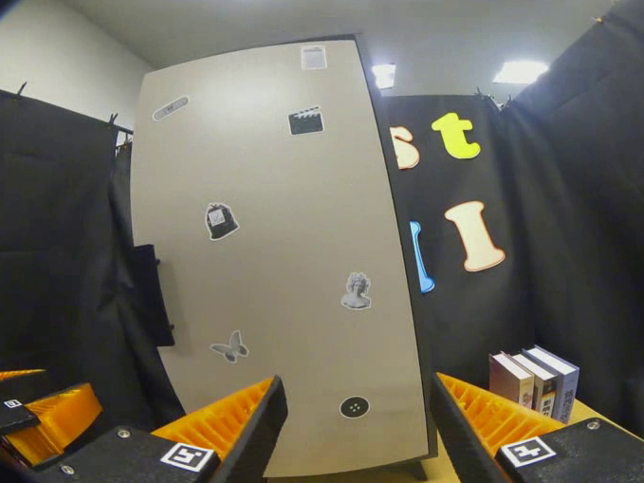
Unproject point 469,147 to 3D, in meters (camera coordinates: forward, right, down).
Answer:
(1.182, 0.654, -0.485)

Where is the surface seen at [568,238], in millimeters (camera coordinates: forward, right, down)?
(791, 847, -14)

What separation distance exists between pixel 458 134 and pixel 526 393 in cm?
124.0

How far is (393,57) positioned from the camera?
7.924ft

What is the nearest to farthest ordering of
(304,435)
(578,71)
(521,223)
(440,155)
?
(304,435) < (578,71) < (521,223) < (440,155)

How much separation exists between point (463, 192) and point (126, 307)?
1312 mm

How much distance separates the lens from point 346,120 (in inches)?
15.13

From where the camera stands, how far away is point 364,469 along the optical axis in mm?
359

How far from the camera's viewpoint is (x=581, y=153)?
0.69 metres

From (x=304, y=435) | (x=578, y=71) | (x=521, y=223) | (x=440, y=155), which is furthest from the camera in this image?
(x=440, y=155)

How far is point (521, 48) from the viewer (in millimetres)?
1924

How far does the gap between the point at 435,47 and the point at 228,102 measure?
2890mm

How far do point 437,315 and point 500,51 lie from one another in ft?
9.91

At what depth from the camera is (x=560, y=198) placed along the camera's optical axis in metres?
0.83

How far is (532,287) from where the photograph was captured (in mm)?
921

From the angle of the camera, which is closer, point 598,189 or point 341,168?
point 341,168

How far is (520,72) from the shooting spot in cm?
232.0

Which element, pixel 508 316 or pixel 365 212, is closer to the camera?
pixel 365 212

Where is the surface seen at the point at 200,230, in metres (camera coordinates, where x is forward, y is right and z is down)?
(0.369, -0.158, -0.017)

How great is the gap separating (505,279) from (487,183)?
0.46m

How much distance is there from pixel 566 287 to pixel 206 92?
1.16m

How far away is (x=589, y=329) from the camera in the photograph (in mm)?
649
